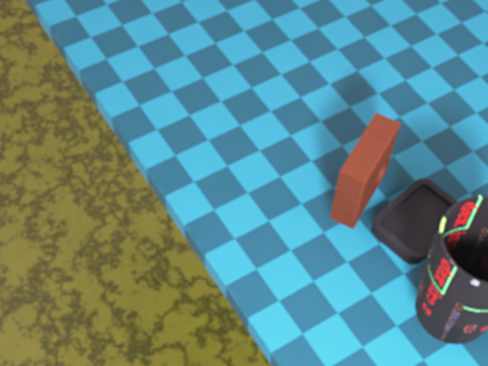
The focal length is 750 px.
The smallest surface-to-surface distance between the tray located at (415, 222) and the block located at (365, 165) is 15 millimetres.
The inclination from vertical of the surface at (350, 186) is 0°.
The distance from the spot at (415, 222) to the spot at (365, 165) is 101 millimetres.
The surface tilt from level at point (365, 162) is 0°.
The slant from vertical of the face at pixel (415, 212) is 90°.
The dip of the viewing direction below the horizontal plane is 55°.
